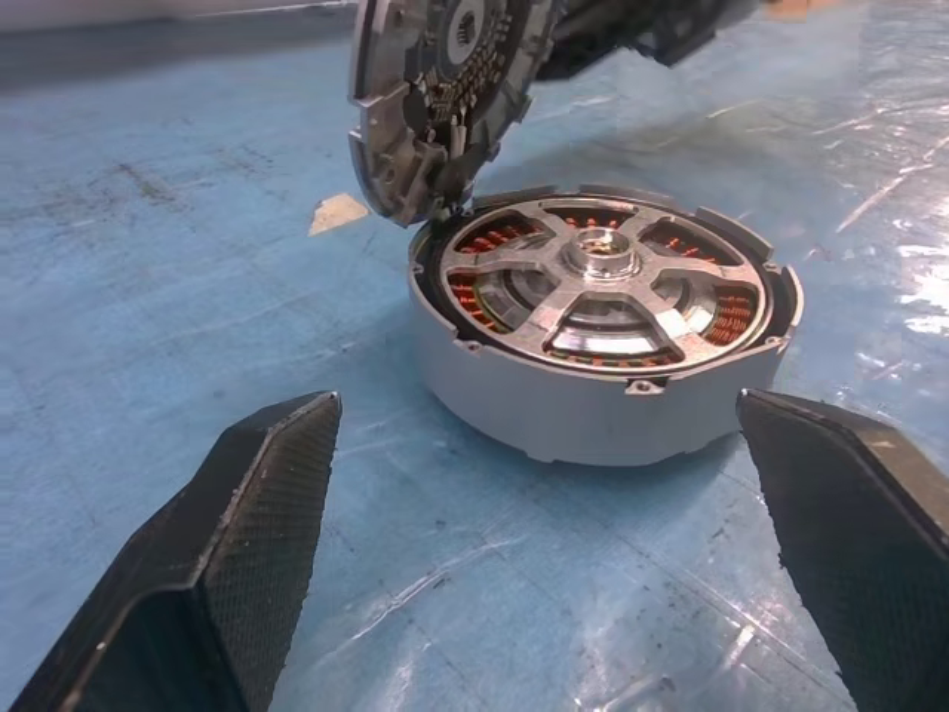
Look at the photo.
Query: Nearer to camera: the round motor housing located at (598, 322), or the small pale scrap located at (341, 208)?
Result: the round motor housing
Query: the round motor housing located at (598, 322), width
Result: about 8 centimetres
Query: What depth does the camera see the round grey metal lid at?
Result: about 13 centimetres
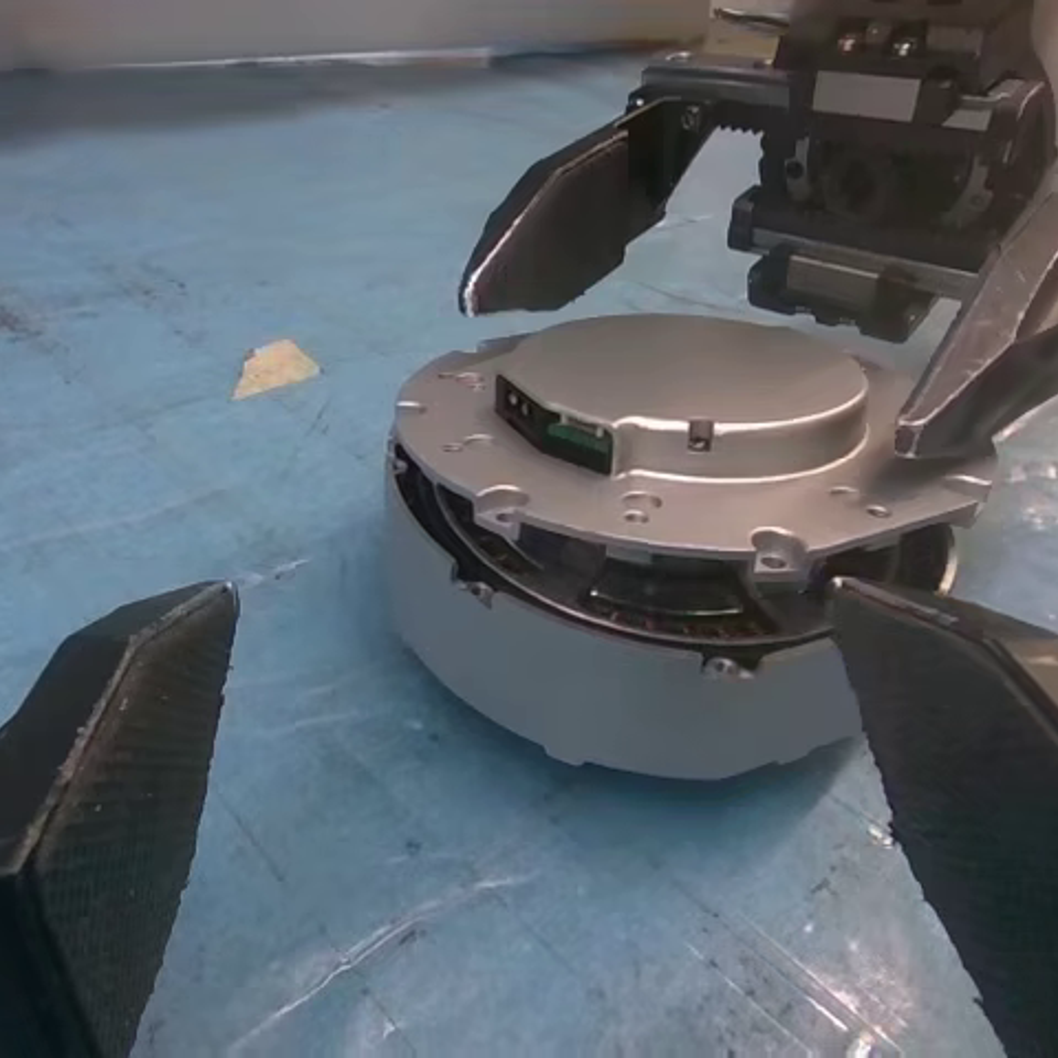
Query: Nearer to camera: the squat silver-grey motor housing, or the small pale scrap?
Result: the squat silver-grey motor housing
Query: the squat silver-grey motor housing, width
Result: about 9 centimetres
